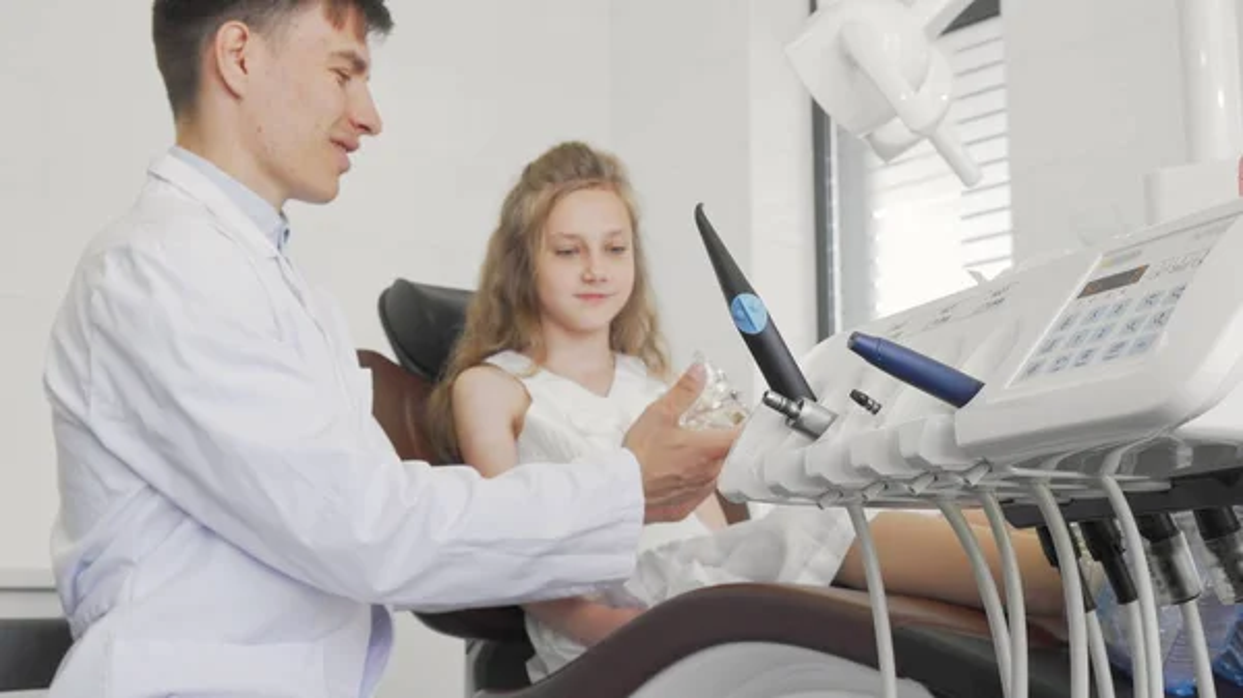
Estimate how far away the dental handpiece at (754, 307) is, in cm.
73.1
